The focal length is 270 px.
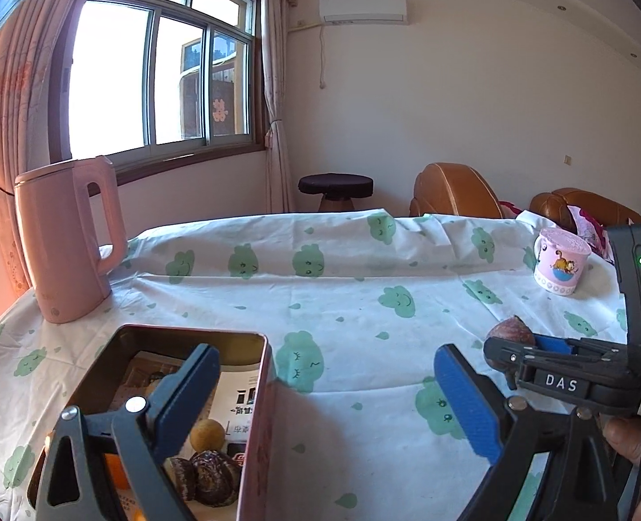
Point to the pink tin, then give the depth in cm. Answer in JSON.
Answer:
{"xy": [261, 415], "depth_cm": 14.5}

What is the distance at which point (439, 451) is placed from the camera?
14.2 centimetres

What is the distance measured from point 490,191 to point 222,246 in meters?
1.32

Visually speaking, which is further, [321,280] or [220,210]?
[220,210]

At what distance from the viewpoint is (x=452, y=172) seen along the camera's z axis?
1.29 meters

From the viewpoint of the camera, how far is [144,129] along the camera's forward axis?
1.08 metres

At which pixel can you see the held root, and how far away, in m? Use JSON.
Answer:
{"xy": [511, 332], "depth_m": 0.174}

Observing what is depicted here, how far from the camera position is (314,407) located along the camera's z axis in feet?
0.61

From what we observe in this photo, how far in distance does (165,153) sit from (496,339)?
1586 millimetres

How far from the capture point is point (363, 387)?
0.660 ft

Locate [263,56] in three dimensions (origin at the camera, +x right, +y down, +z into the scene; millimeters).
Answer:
(-473, -1677, 1734)

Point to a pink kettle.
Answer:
(67, 241)

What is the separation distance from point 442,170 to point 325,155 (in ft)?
4.34

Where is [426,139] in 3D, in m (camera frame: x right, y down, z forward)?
(0.925, -1.080, 2.102)

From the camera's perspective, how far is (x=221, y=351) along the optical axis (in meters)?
0.21

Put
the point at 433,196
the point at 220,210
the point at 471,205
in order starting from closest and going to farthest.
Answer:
the point at 471,205 → the point at 433,196 → the point at 220,210

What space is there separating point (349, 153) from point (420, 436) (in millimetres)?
2441

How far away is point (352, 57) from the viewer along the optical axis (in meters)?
1.94

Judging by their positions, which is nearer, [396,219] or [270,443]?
[270,443]

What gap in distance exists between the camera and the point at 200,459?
11.5 cm
